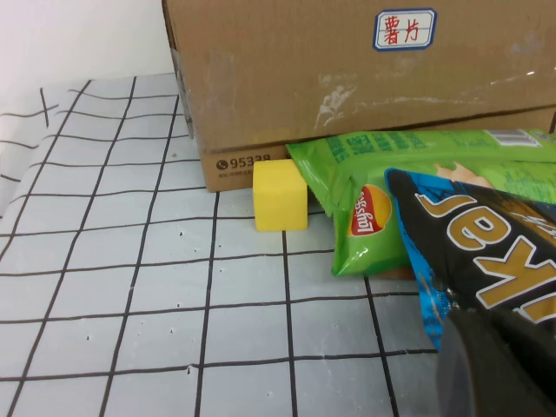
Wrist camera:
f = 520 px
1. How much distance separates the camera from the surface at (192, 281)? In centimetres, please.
Approximately 33.5 cm.
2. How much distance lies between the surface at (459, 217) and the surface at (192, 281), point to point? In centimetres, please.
Just about 17.2 cm.
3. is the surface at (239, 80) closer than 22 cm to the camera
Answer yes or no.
No.
